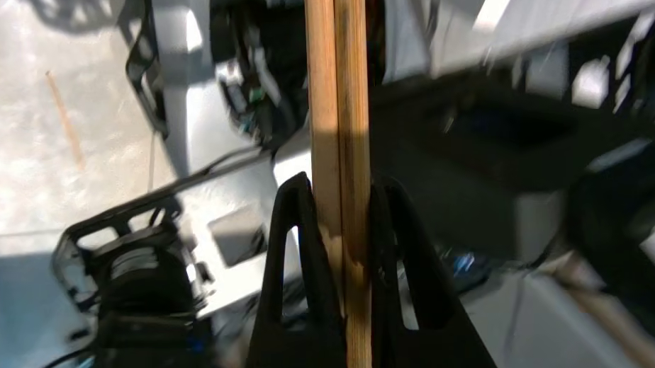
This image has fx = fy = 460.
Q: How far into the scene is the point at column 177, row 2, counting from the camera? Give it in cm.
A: 68.3 cm.
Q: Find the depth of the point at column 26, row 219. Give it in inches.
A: 42.2 in.
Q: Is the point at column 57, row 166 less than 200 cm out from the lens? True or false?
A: True.
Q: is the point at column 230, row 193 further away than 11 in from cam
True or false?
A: True.
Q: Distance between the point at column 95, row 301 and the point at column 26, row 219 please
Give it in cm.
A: 80.8 cm.
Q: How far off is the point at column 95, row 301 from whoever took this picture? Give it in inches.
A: 17.3 in.
